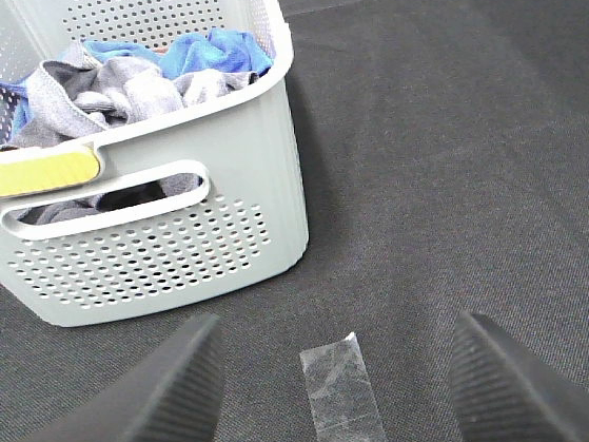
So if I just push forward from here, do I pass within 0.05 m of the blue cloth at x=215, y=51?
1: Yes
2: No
2
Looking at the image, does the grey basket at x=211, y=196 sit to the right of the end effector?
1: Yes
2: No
2
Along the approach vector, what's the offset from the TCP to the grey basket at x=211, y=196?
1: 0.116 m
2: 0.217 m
2
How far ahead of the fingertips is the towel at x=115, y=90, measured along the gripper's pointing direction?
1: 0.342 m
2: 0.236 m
1
